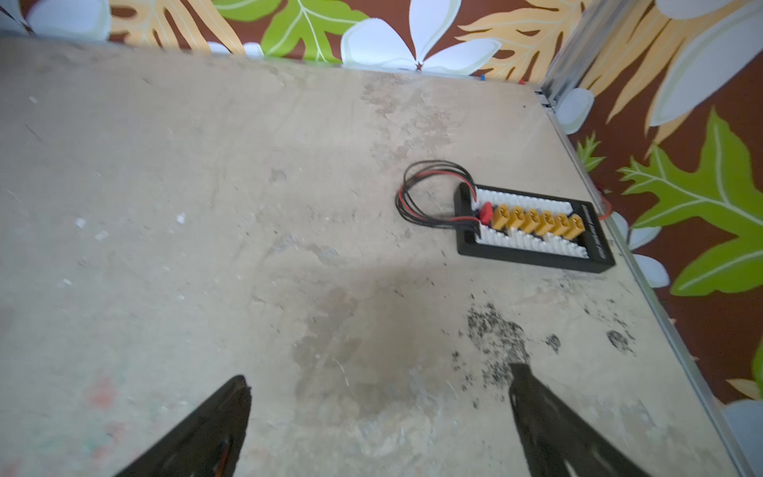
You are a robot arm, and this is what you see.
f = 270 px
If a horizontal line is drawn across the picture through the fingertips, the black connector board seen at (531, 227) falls above it.
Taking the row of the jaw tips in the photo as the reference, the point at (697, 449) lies below it.
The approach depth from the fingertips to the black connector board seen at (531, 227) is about 6.3 inches.
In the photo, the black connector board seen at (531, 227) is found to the right of the gripper.
